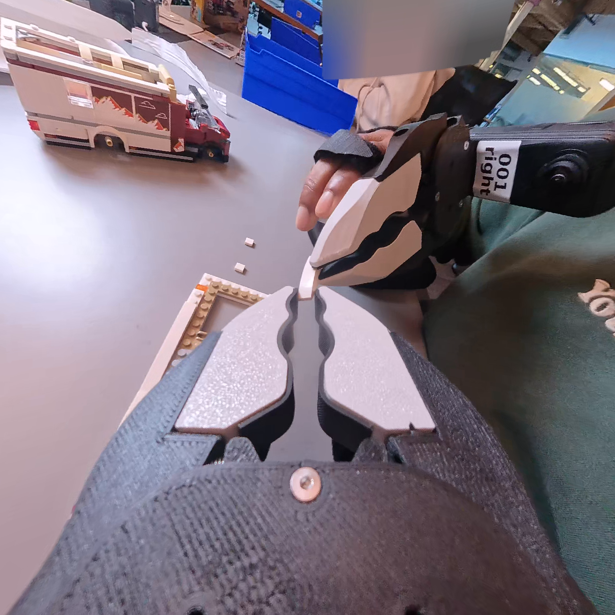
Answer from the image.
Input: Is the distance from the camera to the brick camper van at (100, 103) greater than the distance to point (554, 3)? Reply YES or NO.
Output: NO
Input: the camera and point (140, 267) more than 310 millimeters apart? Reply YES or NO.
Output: NO
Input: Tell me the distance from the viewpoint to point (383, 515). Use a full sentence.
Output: Point (383, 515) has a depth from the camera of 46 millimeters.
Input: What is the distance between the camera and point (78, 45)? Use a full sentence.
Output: Looking through the camera, point (78, 45) is about 237 millimeters away.
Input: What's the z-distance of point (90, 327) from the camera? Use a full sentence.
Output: The depth of point (90, 327) is 162 millimeters.
